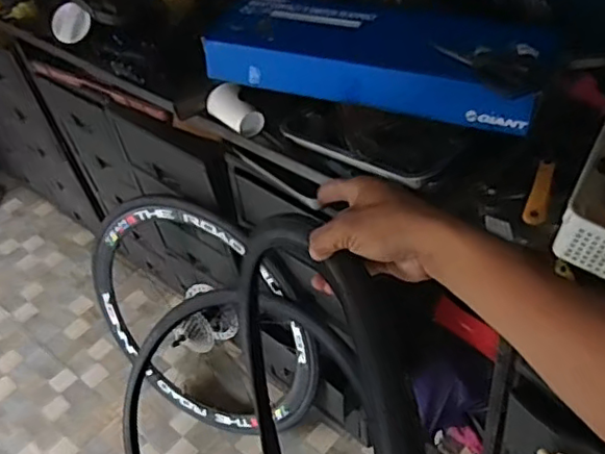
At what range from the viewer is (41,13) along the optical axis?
59.36 inches

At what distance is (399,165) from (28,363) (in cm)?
148.3

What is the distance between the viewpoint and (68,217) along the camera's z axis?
2347mm

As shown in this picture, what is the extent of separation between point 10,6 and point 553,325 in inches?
61.14

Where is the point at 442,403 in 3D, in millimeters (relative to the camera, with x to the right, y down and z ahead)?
(321, 407, 1436)

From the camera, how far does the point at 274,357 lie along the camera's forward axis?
5.409 feet

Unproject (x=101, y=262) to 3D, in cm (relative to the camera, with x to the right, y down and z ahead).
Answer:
(-50.3, 9.6, 161.5)

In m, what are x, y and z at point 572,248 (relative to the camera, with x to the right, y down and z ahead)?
(0.333, 0.029, 0.784)

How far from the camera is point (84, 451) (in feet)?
5.558

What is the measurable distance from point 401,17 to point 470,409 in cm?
88.4

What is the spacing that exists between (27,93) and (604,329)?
1.821m

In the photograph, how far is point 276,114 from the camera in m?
1.137

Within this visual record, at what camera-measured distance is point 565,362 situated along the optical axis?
407 millimetres

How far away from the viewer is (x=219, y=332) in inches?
59.57

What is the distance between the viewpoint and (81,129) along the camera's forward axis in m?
1.727

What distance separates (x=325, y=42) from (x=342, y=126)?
140mm

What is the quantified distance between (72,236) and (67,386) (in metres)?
0.642

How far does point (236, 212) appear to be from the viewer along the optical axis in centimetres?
133.7
